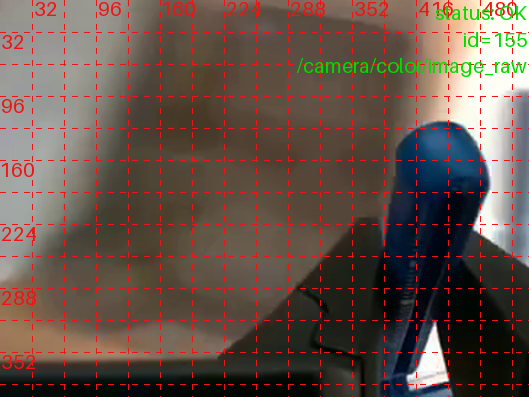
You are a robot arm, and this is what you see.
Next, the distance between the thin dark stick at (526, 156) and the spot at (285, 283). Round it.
roughly 15cm

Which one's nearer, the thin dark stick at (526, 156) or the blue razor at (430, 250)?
the blue razor

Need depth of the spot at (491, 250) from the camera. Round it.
roughly 9cm

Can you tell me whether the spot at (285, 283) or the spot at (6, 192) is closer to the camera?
the spot at (285, 283)

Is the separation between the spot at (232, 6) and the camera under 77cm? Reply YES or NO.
YES

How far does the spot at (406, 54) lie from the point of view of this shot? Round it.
roughly 30cm

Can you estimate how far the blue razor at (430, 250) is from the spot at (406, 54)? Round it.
roughly 26cm

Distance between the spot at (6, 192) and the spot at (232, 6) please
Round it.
roughly 17cm

